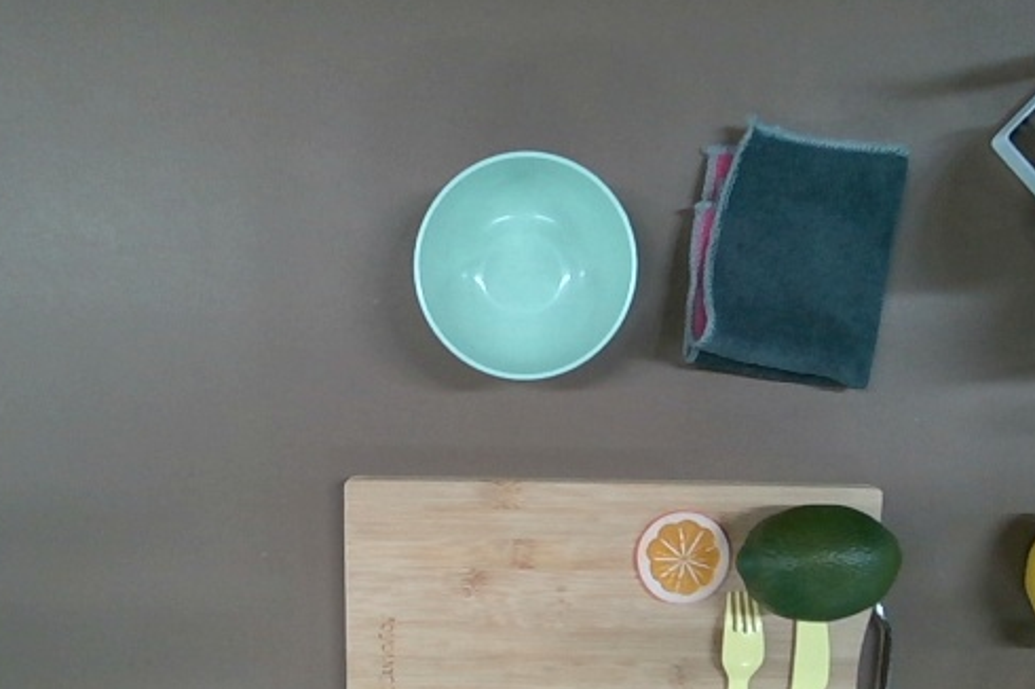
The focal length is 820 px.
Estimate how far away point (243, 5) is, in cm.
47.3
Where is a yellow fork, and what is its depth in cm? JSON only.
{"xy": [742, 687], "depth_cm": 51.4}
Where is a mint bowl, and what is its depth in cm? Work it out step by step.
Location: (524, 265)
Opposite edges: (524, 153), (524, 379)
Span in the image = 379 - 153 = 226 px
Physical span ≈ 12.1 cm
Depth = focal length × physical span / span in the image = 820 × 12.1 / 226 = 43.9 cm
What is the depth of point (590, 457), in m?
0.508
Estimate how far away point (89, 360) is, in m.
0.506
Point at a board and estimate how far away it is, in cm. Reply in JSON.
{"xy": [520, 656], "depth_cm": 51.7}
